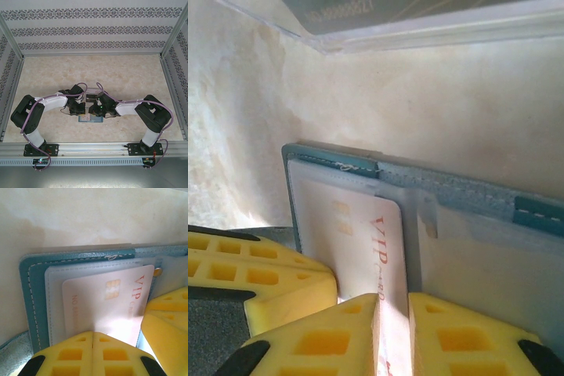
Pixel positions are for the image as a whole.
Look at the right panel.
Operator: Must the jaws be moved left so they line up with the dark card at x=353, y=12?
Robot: Yes.
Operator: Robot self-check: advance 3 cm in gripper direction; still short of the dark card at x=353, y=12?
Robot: No.
